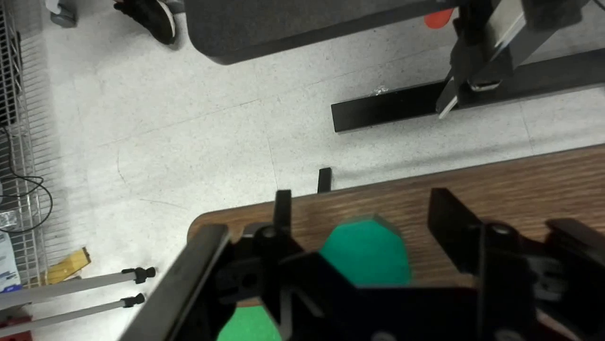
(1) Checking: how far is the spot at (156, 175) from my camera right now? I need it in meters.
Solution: 1.028 m
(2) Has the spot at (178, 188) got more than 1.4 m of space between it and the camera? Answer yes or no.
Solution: no
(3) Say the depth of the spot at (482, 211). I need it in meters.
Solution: 0.177 m
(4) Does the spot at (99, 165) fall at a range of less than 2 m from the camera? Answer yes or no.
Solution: yes
